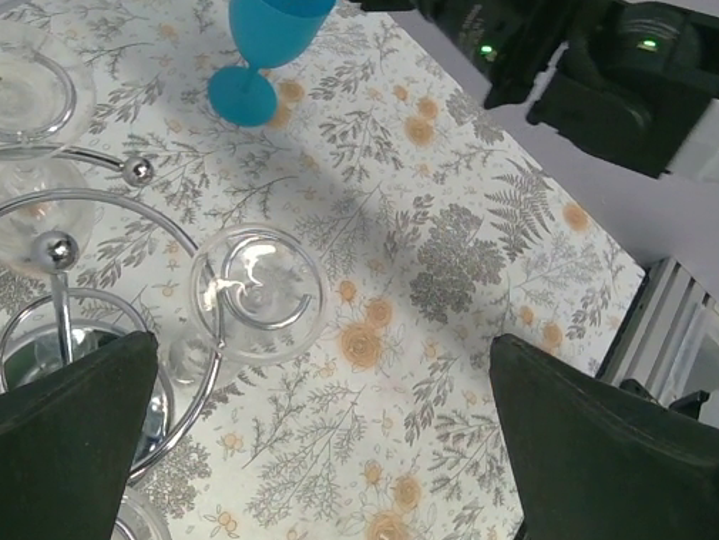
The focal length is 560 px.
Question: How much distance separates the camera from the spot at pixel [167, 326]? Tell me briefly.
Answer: About 473 millimeters from the camera.

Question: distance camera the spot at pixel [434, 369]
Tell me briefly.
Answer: That's 568 millimeters.

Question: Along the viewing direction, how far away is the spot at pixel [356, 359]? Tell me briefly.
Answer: It's 536 millimeters away.

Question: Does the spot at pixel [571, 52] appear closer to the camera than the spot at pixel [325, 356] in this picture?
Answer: Yes.

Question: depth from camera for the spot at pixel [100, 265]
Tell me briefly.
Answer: Its depth is about 466 millimeters.

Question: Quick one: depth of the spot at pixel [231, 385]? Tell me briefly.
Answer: Roughly 478 millimeters.

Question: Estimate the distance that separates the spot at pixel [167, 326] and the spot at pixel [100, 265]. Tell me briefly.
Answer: Approximately 78 millimeters.

